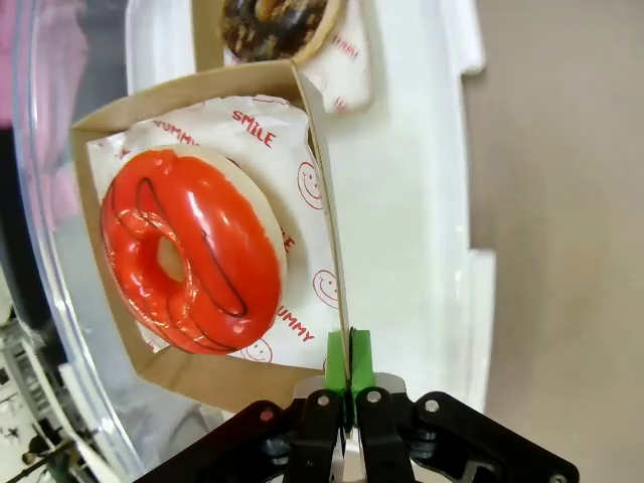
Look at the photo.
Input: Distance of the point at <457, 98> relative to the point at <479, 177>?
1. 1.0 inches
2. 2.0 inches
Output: 2
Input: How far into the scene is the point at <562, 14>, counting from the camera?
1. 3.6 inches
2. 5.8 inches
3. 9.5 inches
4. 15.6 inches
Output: 2
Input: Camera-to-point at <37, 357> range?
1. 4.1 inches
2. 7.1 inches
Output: 1
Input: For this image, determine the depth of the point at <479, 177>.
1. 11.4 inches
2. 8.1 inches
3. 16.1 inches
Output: 2
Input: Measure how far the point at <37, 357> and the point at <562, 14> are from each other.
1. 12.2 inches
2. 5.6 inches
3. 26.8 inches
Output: 1
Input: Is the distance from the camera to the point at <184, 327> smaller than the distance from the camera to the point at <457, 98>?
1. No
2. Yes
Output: 2
